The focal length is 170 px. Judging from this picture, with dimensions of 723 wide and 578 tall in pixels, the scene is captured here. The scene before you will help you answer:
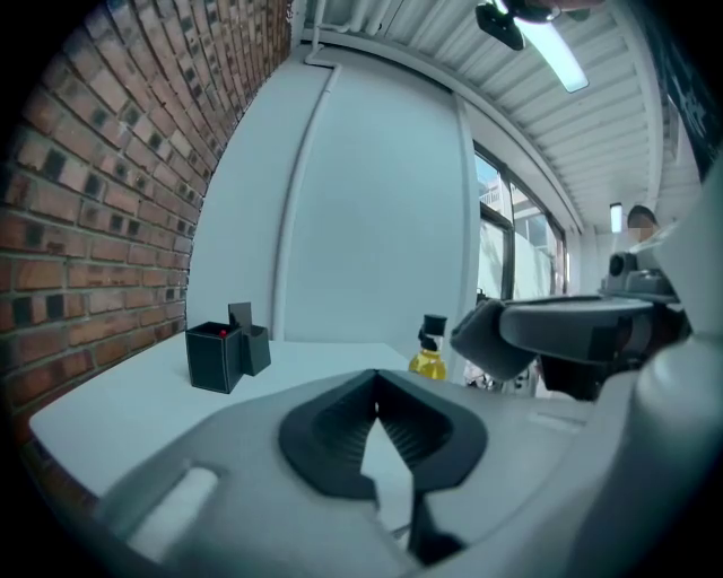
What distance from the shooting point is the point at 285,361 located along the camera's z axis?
41.8cm

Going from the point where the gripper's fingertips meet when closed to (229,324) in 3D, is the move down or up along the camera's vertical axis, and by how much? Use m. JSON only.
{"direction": "down", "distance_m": 0.029}

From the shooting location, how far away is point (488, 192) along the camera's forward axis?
1337 millimetres

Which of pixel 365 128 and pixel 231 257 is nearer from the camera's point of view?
pixel 231 257

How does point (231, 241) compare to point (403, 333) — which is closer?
point (231, 241)

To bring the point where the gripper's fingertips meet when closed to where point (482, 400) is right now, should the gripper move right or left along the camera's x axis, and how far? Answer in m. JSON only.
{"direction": "right", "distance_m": 0.040}

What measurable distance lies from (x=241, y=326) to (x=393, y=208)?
2.309ft

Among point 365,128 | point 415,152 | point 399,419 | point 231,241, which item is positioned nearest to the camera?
point 399,419

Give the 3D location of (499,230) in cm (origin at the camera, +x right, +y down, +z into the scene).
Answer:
(127.5, -53.1, 135.9)

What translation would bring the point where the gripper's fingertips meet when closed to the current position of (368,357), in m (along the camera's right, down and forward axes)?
(-0.003, 0.184, 0.430)

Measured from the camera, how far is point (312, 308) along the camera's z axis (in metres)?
0.624

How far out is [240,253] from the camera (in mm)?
535

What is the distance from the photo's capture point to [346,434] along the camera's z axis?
6.7 cm

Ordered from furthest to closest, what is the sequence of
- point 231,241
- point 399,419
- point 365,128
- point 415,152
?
point 415,152
point 365,128
point 231,241
point 399,419

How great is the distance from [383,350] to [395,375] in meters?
0.557

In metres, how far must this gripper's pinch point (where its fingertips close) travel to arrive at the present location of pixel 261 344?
0.370

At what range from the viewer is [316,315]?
63.0 centimetres

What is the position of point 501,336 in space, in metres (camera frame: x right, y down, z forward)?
(0.093, 0.036, 0.098)

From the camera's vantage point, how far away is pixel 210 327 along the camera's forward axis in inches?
11.12

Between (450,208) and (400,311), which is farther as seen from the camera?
(450,208)

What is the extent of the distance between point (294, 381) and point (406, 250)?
0.638 meters

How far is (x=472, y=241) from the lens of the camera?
2.639 feet

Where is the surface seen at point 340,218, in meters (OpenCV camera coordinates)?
(-0.106, -0.269, 0.647)

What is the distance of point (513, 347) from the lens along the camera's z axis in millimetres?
93

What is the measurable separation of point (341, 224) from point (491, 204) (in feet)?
5.174

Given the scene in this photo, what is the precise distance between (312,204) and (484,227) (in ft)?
4.673

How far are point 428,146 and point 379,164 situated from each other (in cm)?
37.6
